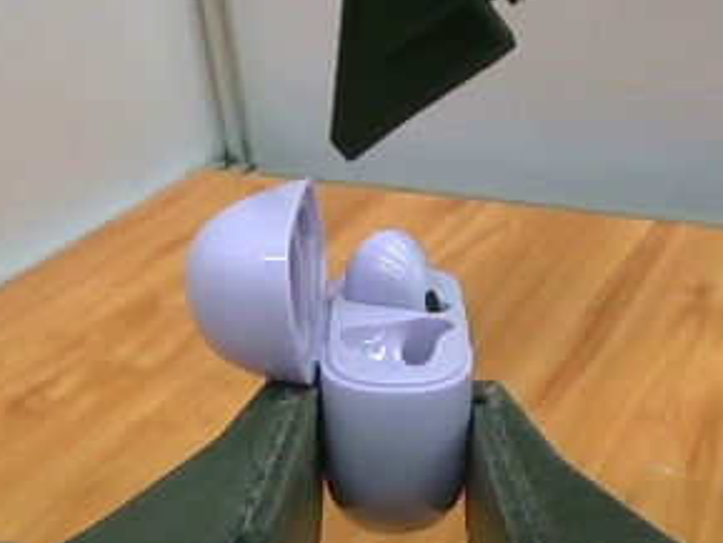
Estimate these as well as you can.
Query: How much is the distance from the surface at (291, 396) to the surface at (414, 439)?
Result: 0.7 inches
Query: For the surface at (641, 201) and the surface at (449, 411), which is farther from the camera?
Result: the surface at (641, 201)
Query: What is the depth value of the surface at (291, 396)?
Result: 5.0 inches
